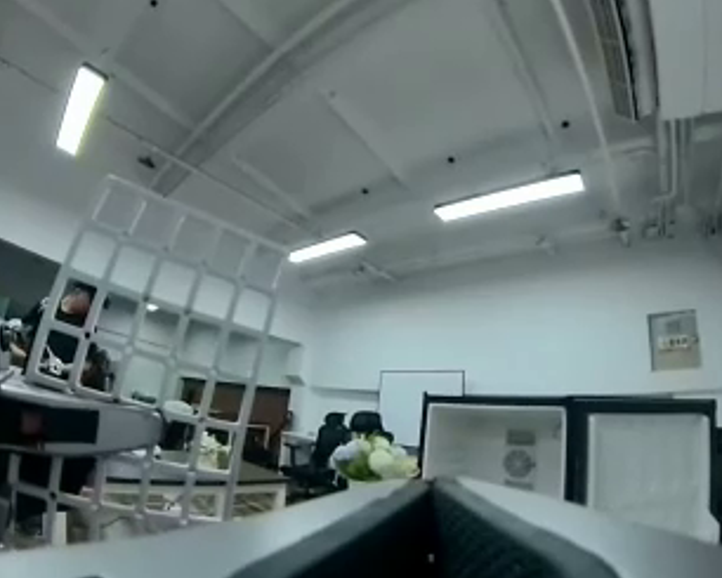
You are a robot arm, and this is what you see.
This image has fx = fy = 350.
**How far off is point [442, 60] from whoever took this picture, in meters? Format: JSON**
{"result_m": 2.221}

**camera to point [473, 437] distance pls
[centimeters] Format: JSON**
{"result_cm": 98.9}

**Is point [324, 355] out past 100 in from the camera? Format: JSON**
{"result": true}

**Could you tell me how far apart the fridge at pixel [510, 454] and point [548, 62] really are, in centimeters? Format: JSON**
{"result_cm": 245.7}

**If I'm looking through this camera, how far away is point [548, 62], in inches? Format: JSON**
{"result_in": 77.9}

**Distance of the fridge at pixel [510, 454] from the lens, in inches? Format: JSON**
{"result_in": 34.9}

